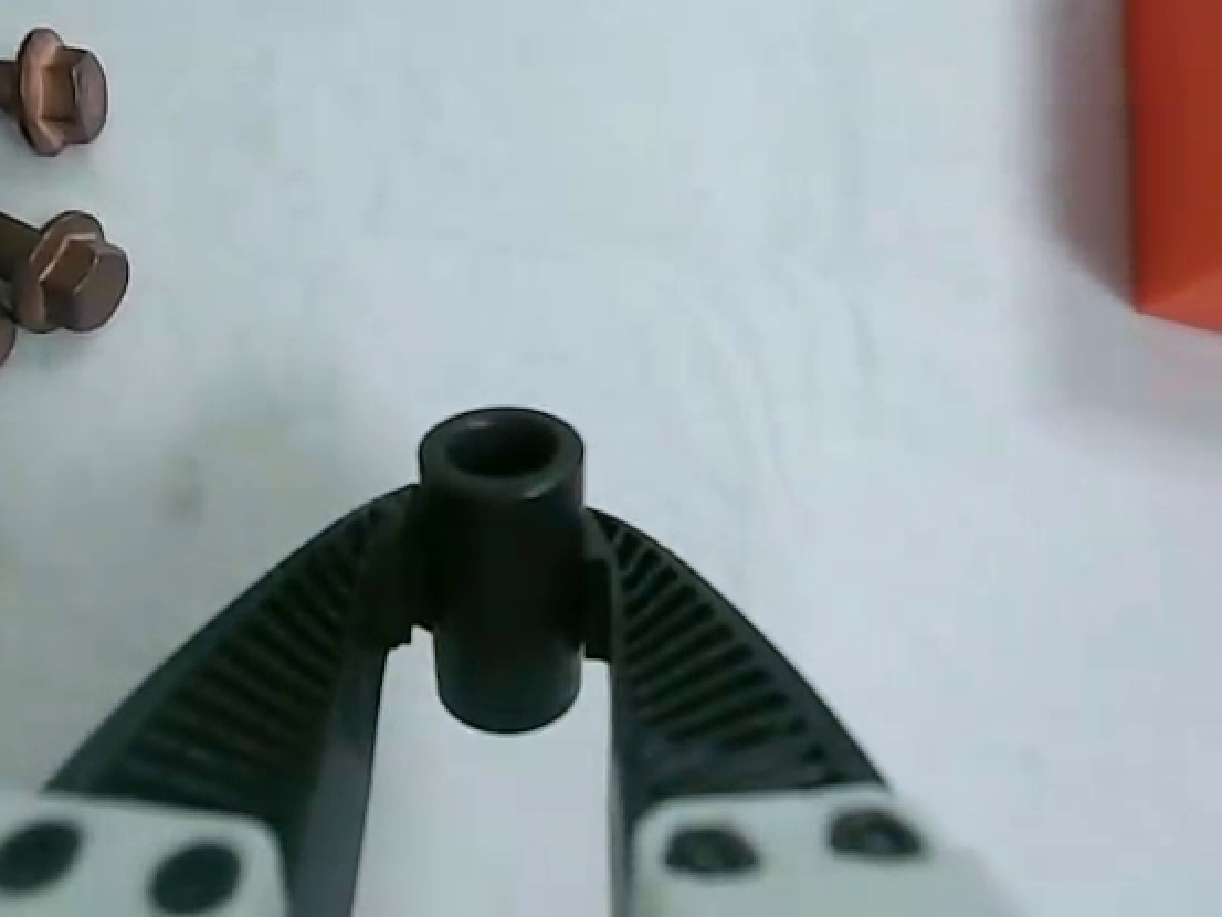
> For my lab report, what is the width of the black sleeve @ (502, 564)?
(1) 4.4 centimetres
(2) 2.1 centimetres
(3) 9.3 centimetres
(2)
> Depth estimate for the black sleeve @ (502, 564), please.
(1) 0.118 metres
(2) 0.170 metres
(1)
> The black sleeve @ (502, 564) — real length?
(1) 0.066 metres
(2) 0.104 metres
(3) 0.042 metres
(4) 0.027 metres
(3)
